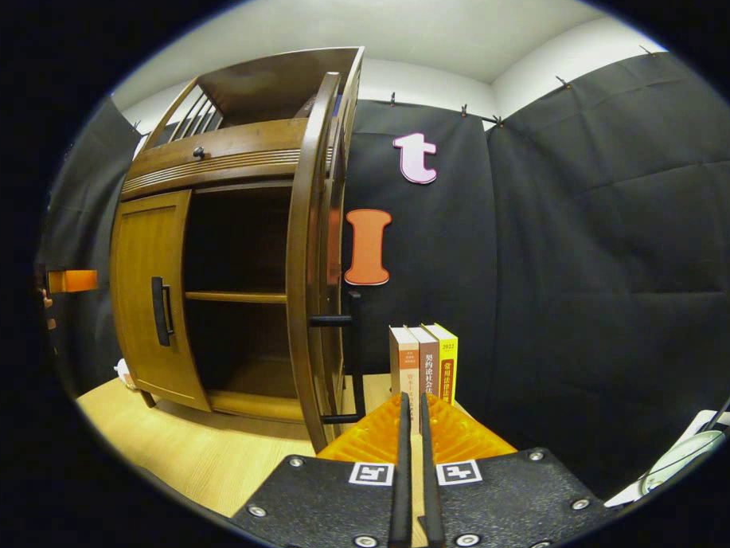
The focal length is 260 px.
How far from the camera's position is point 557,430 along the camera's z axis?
599mm

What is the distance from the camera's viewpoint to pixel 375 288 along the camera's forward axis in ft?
3.557

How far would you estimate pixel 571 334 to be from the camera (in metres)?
0.675

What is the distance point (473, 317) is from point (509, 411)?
575 millimetres

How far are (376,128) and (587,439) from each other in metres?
1.813

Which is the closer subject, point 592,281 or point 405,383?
point 405,383

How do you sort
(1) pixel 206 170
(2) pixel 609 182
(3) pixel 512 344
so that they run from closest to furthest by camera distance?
(1) pixel 206 170, (2) pixel 609 182, (3) pixel 512 344

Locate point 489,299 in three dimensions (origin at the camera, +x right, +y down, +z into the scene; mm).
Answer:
(584, 141, 1107)

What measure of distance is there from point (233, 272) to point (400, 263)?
672 millimetres

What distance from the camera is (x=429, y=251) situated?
1.103 meters

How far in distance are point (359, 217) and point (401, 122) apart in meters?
0.678

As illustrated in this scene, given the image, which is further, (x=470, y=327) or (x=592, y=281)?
(x=470, y=327)

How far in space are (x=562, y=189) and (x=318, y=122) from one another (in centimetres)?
103.1

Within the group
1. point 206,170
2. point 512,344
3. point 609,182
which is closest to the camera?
point 206,170

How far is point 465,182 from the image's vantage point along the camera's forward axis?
113.8 cm

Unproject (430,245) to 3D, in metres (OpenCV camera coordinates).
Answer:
(0.287, -0.144, 1.104)

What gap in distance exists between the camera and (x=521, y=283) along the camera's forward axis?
100.1 centimetres

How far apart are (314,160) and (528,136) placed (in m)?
1.314

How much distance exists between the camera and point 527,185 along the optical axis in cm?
97.1

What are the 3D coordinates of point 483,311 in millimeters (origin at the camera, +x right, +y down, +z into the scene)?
(553, 205, 1102)

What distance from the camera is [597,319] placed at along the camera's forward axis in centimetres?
57.1

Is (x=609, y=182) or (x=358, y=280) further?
(x=358, y=280)

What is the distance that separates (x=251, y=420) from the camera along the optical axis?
0.464m
